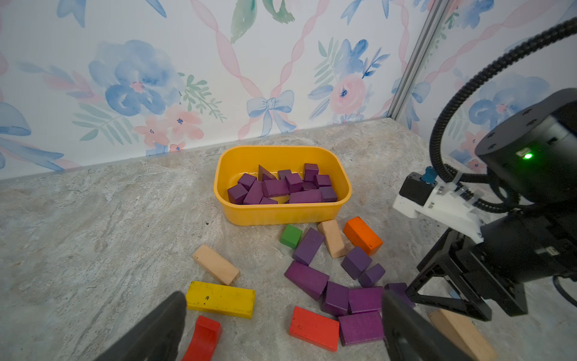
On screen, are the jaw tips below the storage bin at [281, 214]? yes
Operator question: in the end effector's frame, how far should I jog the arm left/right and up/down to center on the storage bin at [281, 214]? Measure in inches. 0.2 to the left, 4.3 down
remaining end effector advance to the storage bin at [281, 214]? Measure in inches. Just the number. 8.6
